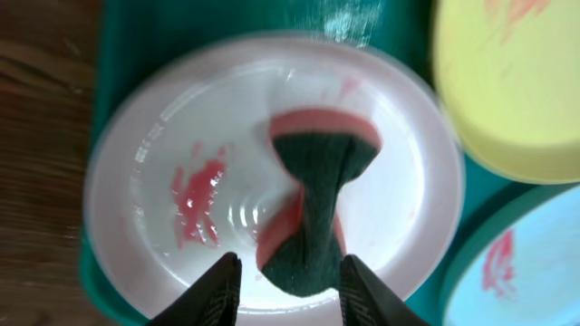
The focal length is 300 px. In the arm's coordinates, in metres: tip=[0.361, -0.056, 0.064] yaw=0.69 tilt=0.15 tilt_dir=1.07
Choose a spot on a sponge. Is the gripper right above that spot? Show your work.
Sponge: pixel (312, 208)
Spot straight below the gripper: (272, 177)
Offset right in the image ≈ 0.016 m
Offset up in the image ≈ -0.003 m
Image right, in the arm's axes = (cos(yaw), sin(yaw)) = (cos(0.69), sin(0.69)) = (0.771, 0.637)
Image up, in the arm's axes = (-sin(yaw), cos(yaw)) = (-0.637, 0.771)
Move = offset right × image right + offset up × image up = 0.016 × (0.771, 0.637) + (-0.003) × (-0.637, 0.771) = (0.014, 0.008) m
New position = tip + move = (0.361, -0.056) + (0.014, 0.008) = (0.375, -0.048) m
Distance to move = √(0.014² + 0.008²) = 0.016 m
Lined up (within 0.02 m)? 0.016 < 0.02, so yes
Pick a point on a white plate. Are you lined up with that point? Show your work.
White plate: pixel (181, 118)
Spot straight below the gripper: (272, 177)
Offset right in the image ≈ -0.041 m
Offset up in the image ≈ 0.034 m
Image right, in the arm's axes = (cos(yaw), sin(yaw)) = (cos(0.69), sin(0.69)) = (0.771, 0.637)
Image up, in the arm's axes = (-sin(yaw), cos(yaw)) = (-0.637, 0.771)
Move = offset right × image right + offset up × image up = -0.041 × (0.771, 0.637) + 0.034 × (-0.637, 0.771) = (-0.053, 0.000) m
New position = tip + move = (0.361, -0.056) + (-0.053, 0.000) = (0.308, -0.056) m
Distance to move = √((-0.053)² + 0.000²) = 0.053 m
Lined up (within 0.02 m)? 0.053 ≥ 0.02, so no
